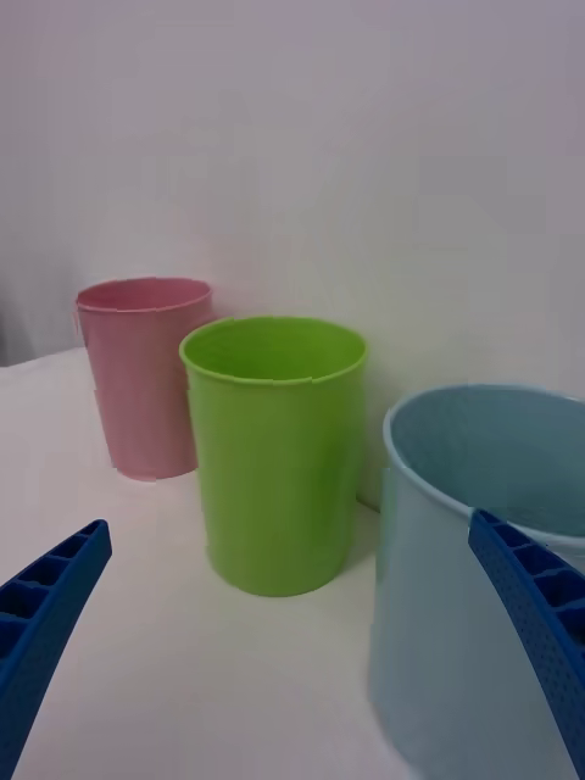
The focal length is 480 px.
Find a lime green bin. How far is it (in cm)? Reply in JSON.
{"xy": [277, 450], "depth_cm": 36.7}
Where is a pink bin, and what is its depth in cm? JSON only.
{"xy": [141, 378], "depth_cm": 54.7}
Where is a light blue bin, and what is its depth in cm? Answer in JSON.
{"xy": [438, 611], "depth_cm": 24.6}
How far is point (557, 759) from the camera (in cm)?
26.0
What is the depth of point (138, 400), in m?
0.561
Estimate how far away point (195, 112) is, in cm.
55.4
